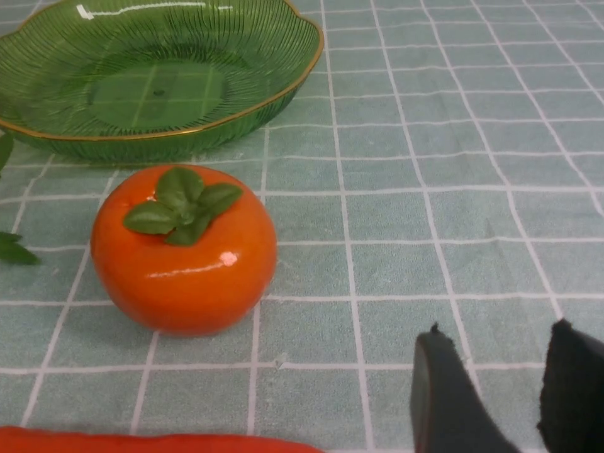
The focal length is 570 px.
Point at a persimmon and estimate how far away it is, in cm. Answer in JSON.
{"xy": [183, 251], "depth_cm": 24.1}
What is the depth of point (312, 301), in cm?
29.0
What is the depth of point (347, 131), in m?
0.40
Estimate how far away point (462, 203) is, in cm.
33.6
